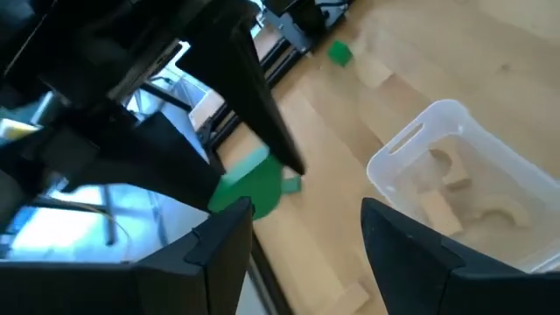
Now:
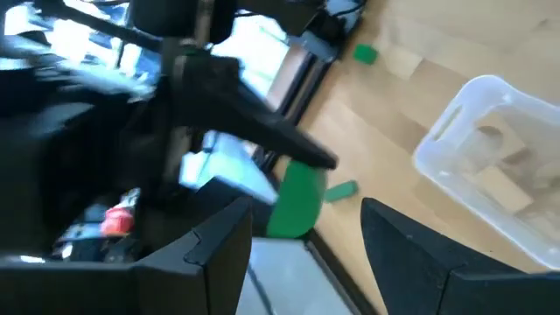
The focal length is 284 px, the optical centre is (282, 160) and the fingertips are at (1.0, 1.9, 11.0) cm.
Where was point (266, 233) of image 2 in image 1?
[208, 206]
